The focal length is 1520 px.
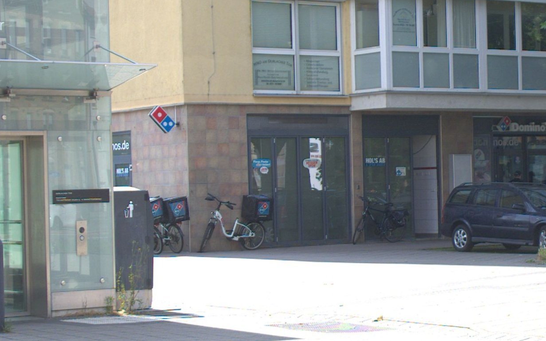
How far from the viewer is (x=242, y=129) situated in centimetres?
3425

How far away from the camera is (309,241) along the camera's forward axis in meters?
35.2

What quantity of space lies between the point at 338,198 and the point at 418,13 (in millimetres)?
4676

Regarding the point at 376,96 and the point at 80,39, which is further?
the point at 376,96

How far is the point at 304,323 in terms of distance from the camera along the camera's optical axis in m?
17.4

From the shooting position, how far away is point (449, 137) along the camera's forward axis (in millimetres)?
37793

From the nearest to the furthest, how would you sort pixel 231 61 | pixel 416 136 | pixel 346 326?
1. pixel 346 326
2. pixel 231 61
3. pixel 416 136

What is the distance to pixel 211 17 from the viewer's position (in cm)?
3375

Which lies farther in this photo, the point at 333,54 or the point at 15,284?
the point at 333,54

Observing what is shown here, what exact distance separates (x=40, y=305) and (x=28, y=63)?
9.32ft

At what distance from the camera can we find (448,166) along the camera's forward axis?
124ft

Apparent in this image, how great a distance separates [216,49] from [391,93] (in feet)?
14.0

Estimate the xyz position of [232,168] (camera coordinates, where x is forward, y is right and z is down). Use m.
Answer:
(34.07, -0.91, -0.05)

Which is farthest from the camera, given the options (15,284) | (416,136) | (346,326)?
(416,136)

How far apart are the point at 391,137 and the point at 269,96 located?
368 centimetres

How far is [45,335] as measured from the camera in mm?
15877

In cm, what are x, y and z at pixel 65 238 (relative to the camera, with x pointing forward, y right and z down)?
(1772, -242, 78)

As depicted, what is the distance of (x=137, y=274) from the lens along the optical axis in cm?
1854

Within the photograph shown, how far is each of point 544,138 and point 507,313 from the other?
84.0 ft

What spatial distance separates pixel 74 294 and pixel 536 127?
23.1 meters

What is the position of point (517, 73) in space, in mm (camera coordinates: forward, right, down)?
(37023, 5954, -2356)

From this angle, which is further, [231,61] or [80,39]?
[231,61]

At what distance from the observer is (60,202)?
1768cm
